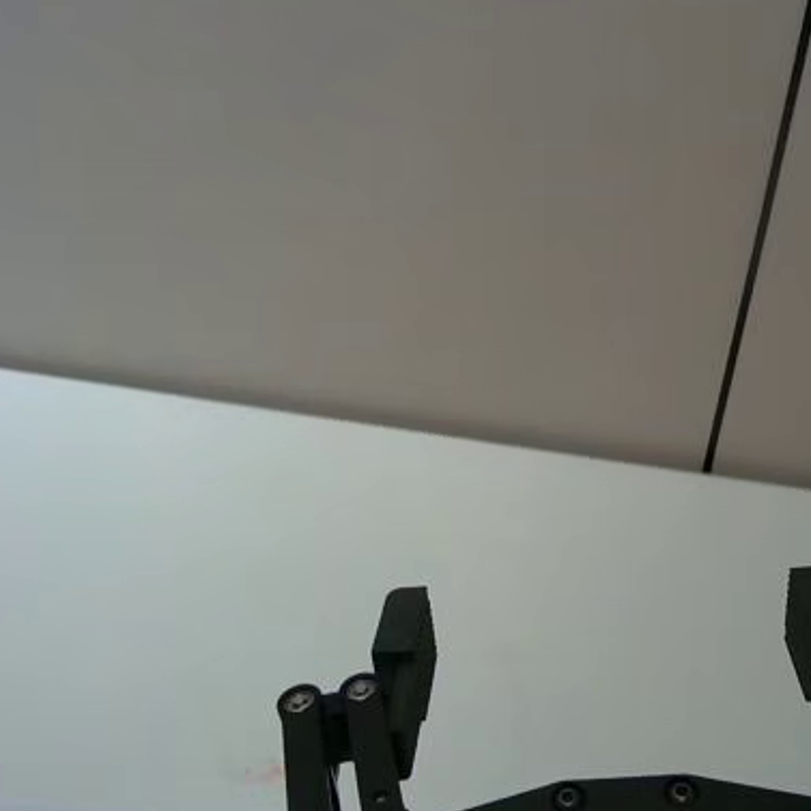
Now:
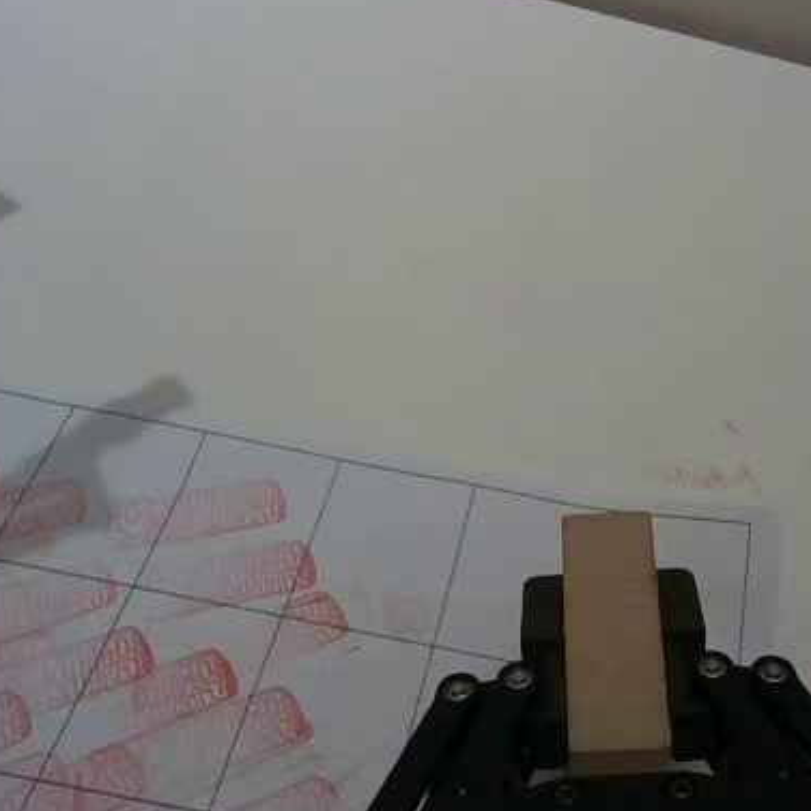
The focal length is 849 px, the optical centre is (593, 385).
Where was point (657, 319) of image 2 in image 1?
[248, 666]
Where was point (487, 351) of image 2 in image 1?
[104, 709]
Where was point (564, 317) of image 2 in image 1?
[174, 673]
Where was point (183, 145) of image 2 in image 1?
out of view
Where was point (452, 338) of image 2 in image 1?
[78, 702]
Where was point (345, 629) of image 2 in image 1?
out of view
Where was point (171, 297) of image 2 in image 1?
out of view
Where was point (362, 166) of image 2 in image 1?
[37, 573]
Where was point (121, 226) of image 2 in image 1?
out of view
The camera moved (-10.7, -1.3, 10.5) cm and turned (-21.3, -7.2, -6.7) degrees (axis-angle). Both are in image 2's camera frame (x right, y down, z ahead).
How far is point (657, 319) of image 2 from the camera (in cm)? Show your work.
Same point in image 1: (248, 666)
Lens distortion: small
Corrected for the turn = (248, 666) rotated by (21.3, 7.2, 6.7) degrees = (369, 304)
Disparity in x = 369 - 657 = -288 px
Pixels from centre = 369 - 593 = -224 px
Depth = (focal length · move right - pixels from centre · move ahead) / disparity = (849 · (-10.7) - (-224) · 10.5) / (-288) = (-9084.3 - (-2352)) / (-288) = -6732.3 / (-288) = 23.4 cm
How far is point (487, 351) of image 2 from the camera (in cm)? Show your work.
Same point in image 1: (104, 709)
Lens distortion: small
Corrected for the turn = (104, 709) rotated by (21.3, 7.2, 6.7) degrees = (246, 325)
Disparity in x = 246 - 487 = -241 px
Pixels from centre = 246 - 593 = -347 px
Depth = (focal length · move right - pixels from centre · move ahead) / disparity = (849 · (-10.7) - (-347) · 10.5) / (-241) = (-9084.3 - (-3643.5)) / (-241) = -5440.8 / (-241) = 22.6 cm
